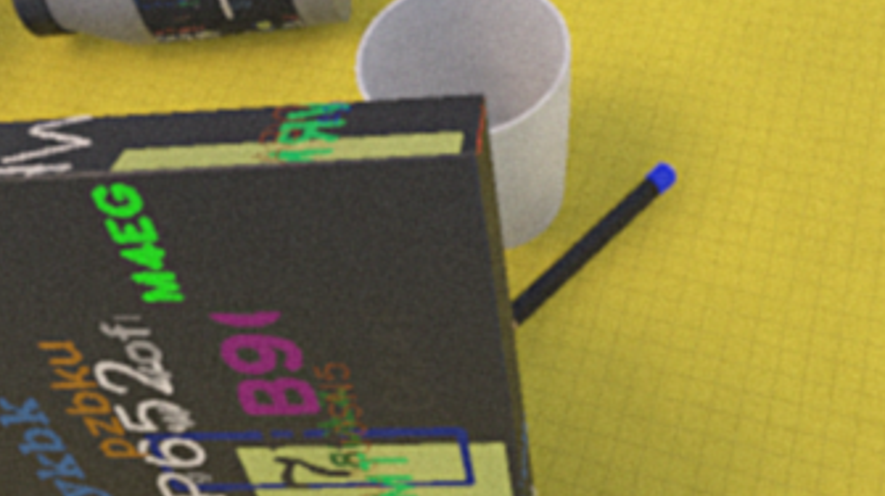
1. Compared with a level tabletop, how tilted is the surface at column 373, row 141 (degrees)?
22
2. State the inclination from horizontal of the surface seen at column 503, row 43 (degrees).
86
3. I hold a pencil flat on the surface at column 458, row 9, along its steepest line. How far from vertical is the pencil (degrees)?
3
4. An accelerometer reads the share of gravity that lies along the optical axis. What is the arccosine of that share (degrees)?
32
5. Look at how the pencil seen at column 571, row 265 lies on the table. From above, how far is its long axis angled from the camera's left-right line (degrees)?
42
